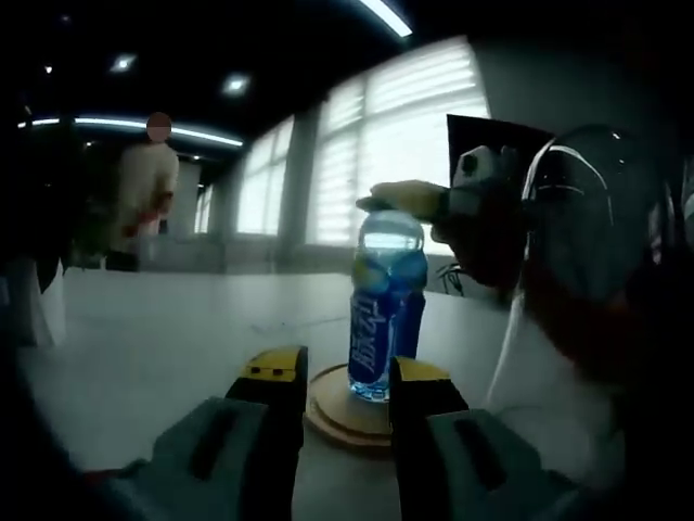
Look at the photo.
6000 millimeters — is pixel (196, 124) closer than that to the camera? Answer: yes
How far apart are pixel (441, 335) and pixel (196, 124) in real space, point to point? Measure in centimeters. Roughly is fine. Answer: around 445 centimeters
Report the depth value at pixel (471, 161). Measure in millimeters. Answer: around 234 millimeters
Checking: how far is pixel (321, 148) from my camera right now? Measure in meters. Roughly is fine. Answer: around 2.39 meters
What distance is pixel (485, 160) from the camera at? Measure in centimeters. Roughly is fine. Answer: around 22 centimeters
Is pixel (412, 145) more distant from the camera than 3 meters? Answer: no
